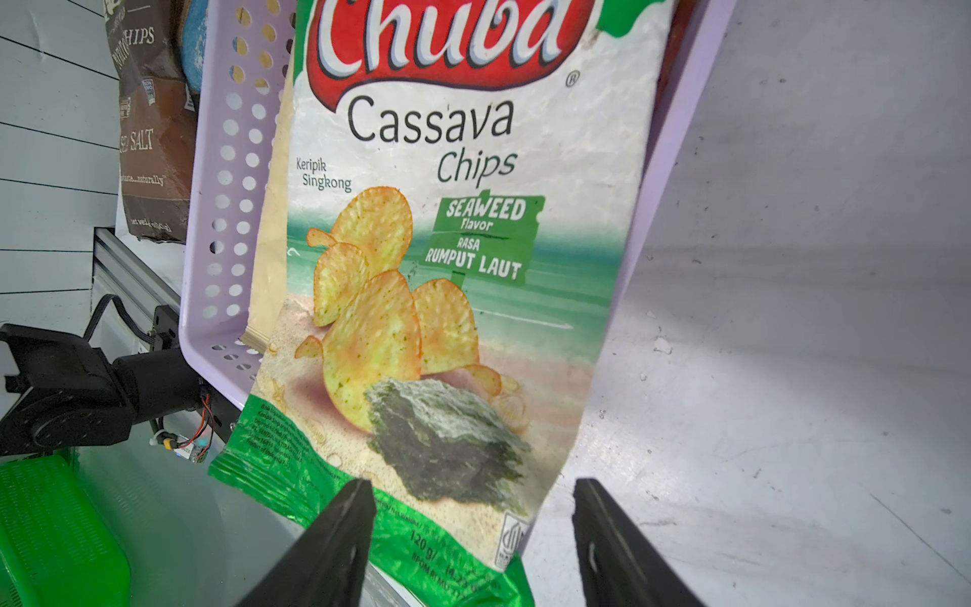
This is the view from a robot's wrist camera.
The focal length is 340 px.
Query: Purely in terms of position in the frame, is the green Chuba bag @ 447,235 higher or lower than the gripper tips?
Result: Higher.
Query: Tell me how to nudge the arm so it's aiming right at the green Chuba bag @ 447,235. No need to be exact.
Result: 1 cm left / 5 cm up.
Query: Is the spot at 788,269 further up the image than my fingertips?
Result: Yes.
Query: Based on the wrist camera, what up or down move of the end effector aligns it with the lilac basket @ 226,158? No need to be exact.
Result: 7 cm up.
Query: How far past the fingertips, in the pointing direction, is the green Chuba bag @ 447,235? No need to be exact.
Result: 7 cm.
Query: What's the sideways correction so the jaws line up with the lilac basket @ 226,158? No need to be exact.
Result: 16 cm left.
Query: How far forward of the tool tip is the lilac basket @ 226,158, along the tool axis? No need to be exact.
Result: 17 cm.
